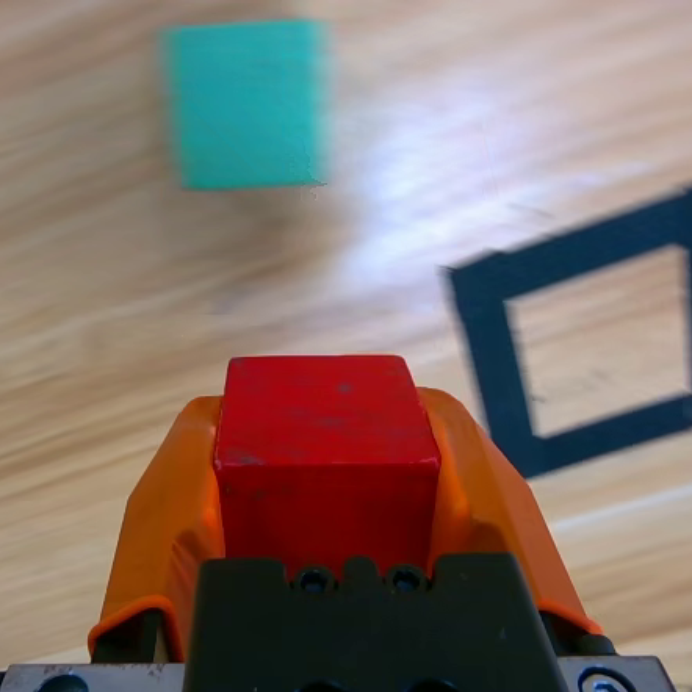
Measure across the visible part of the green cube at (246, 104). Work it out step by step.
Real size ~ 4.1 cm
Edge pixels: (167, 109), (325, 101)
Apparent size = sqrt((325 - 167)**2 + (109 - 101)**2) = 158 px
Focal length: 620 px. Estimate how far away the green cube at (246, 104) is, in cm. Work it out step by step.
Depth = focal length * real size / apparent size = 620 * 4.1 / 158 = 16.1 cm
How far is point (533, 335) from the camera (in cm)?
23.3
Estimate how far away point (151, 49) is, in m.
0.190
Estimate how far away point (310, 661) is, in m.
0.068
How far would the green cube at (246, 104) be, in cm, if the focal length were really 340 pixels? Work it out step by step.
Depth = focal length * real size / apparent size = 340 * 4.1 / 158 = 8.8 cm
